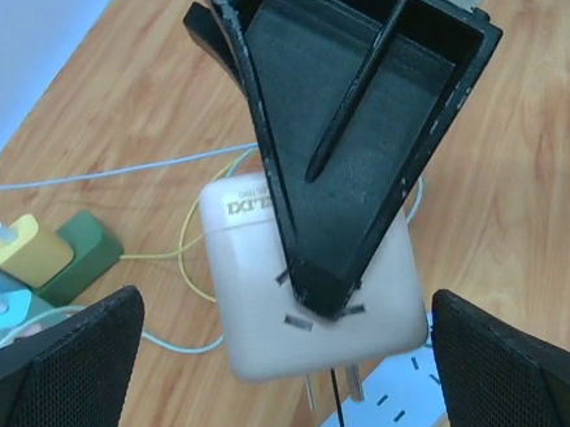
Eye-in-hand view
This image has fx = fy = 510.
> which way to nudge the arm for the plug at (x=27, y=249), left or right
Reply in plain English.
Left, I think.
> So how far away from us is the white USB charger in this picture, in m? A rough figure will do. Reply in plain English.
0.13 m.
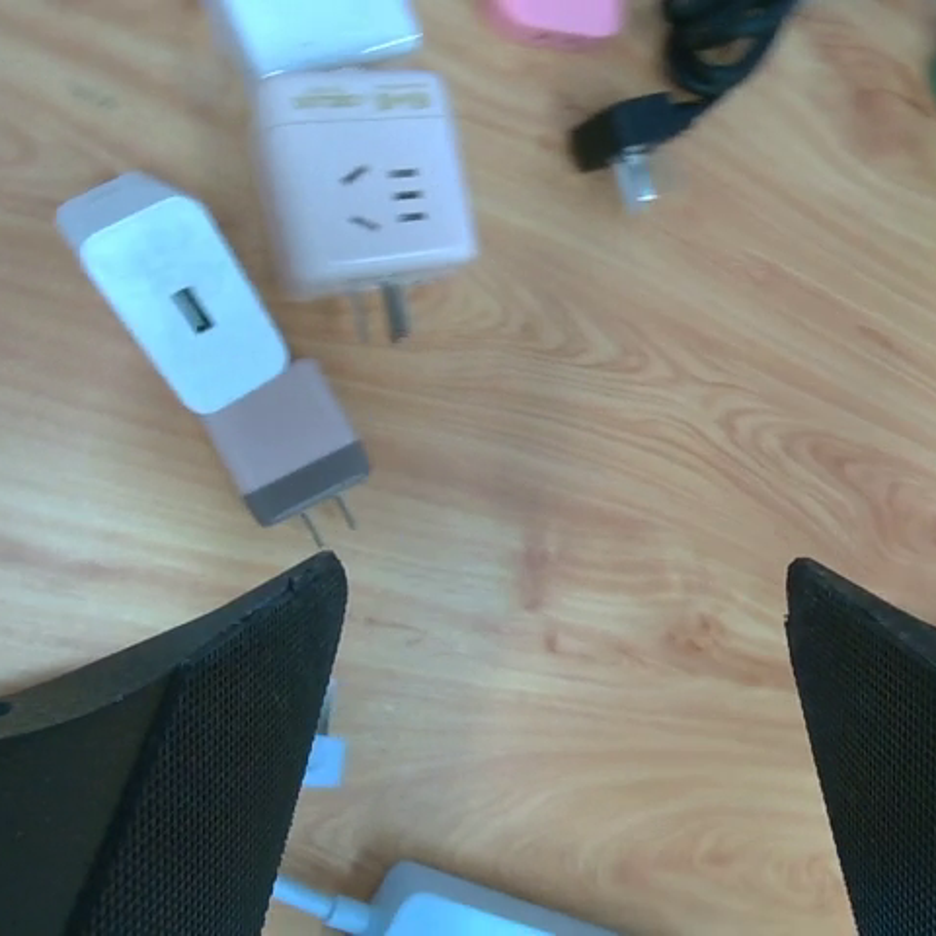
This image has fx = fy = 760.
> which way to nudge the arm for the plug at (x=151, y=244), left or right
Reply in plain English.
Left, I think.
> So how far away from us is the plug at (x=151, y=244) in this picture, in m? A rough figure will do. Reply in plain English.
0.19 m.
